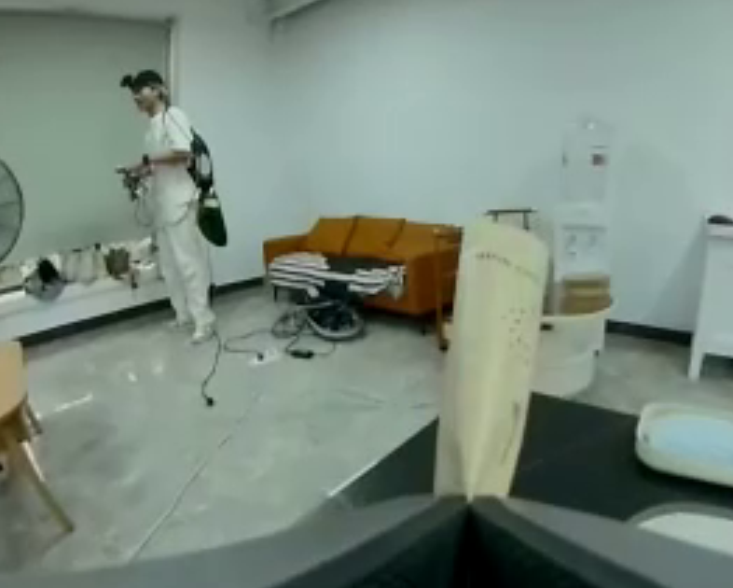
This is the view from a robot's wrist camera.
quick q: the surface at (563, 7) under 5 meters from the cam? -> yes
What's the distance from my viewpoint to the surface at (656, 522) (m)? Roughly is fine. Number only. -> 0.2
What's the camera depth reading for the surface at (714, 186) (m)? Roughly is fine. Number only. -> 1.9
